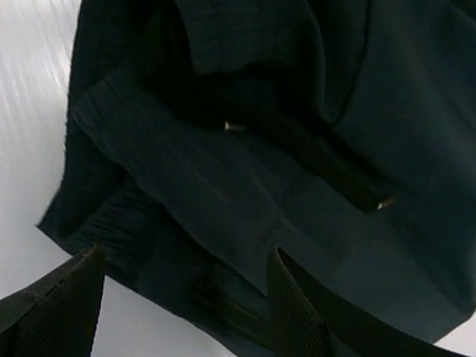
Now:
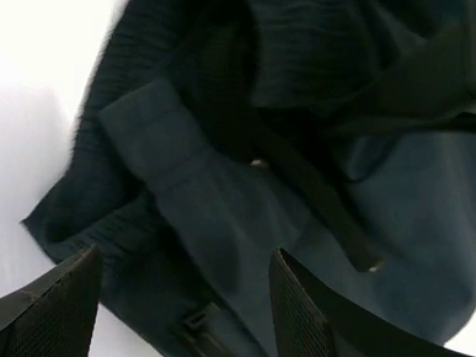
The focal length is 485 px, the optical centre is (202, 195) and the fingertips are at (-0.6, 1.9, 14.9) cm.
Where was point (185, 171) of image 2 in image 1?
[153, 150]
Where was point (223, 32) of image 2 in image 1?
[156, 15]
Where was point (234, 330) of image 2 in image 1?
[243, 287]
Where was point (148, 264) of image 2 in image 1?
[156, 240]
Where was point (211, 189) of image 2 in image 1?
[184, 161]
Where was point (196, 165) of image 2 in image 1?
[164, 142]
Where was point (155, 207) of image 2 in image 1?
[139, 188]
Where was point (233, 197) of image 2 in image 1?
[208, 165]
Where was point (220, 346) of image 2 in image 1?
[237, 305]
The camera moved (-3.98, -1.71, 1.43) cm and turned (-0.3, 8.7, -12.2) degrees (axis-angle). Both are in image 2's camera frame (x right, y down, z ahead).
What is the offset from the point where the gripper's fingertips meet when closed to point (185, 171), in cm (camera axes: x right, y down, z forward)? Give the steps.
Match in image 1: (153, 150)
Lens distortion: small
Corrected for the turn = (153, 150) rotated by (0.3, -8.7, 12.2) degrees = (89, 129)
Shift in x = 89 - 185 = -96 px
Pixels from centre = 89 - 202 = -113 px
Depth = (focal length * move right - pixels from centre * move ahead) / shift = (485 * (-3.98) - (-113) * 1.43) / (-96) = (-1930.3 - (-161.59)) / (-96) = -1768.71 / (-96) = 18.4 cm
Right of the camera = (x - centre x) * depth / focal length = (185 - 202) * 18.4 / 485 = -0.6 cm
Down from the camera = (y - centre y) * depth / focal length = (171 - 195) * 18.4 / 485 = -0.9 cm
From the fingertips = (right, down, depth) - fingertips = (-0.6, -0.9, 18.4) - (-0.6, 1.9, 14.9) = (0.0, -2.8, 3.5) cm
Would the fingertips close on that exact spot? no
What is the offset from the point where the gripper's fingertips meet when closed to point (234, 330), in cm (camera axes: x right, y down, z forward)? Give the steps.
Match in image 1: (243, 287)
Lens distortion: small
Corrected for the turn = (243, 287) rotated by (0.3, -8.7, 12.2) degrees = (150, 283)
Shift in x = 150 - 234 = -84 px
Pixels from centre = 150 - 202 = -52 px
Depth = (focal length * move right - pixels from centre * move ahead) / shift = (485 * (-3.98) - (-52) * 1.43) / (-84) = (-1930.3 - (-74.36)) / (-84) = -1855.94 / (-84) = 22.1 cm
Right of the camera = (x - centre x) * depth / focal length = (234 - 202) * 22.1 / 485 = 1.5 cm
Down from the camera = (y - centre y) * depth / focal length = (330 - 195) * 22.1 / 485 = 6.2 cm
From the fingertips = (right, down, depth) - fingertips = (1.5, 6.2, 22.1) - (-0.6, 1.9, 14.9) = (2.1, 4.3, 7.2) cm
Would the fingertips close on that exact spot? no
